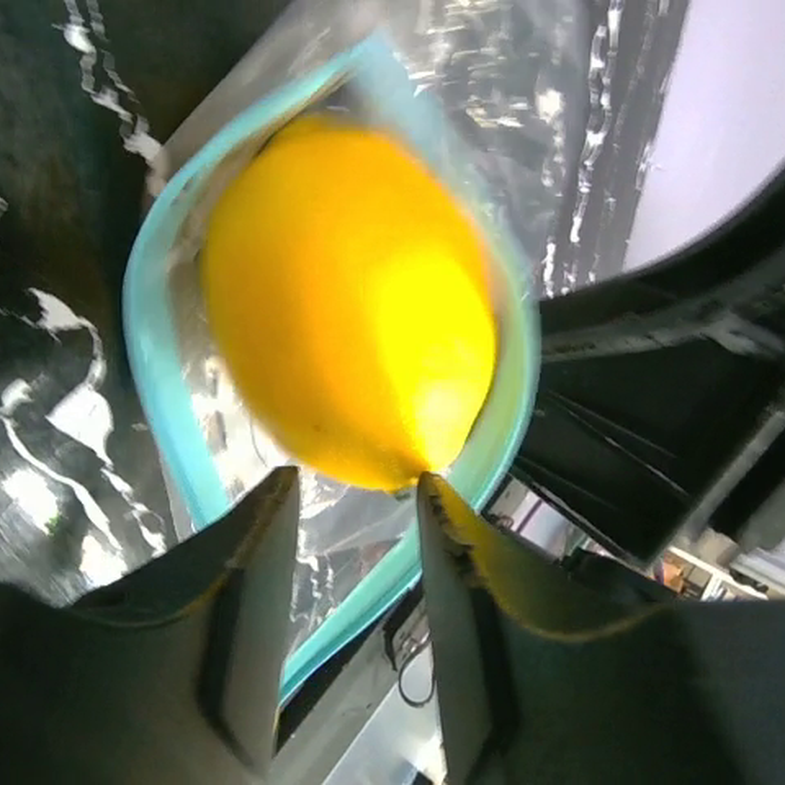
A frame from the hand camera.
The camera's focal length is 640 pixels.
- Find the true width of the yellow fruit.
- 77 millimetres
